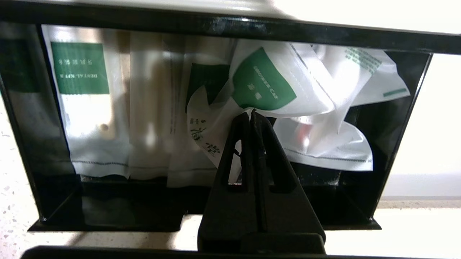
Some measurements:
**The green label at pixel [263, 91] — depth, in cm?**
Maybe 11.9 centimetres.

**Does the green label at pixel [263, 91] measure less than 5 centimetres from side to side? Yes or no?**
yes

